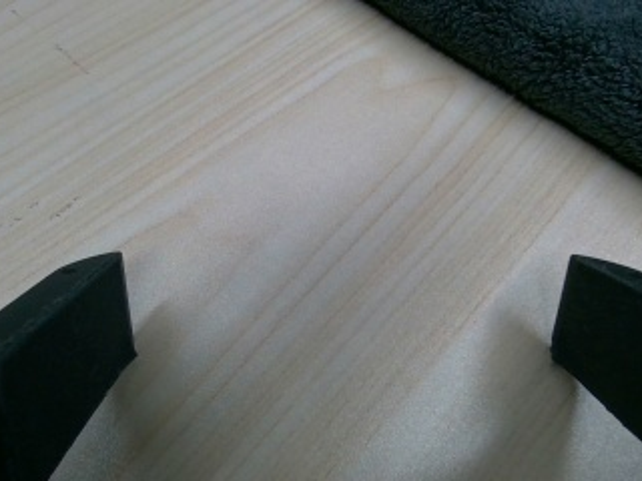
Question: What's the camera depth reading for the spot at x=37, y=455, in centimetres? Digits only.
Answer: 5.9

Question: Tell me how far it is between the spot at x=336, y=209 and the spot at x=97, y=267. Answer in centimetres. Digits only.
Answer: 6.0

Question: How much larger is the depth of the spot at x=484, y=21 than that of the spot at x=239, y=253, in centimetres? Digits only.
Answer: 2.4

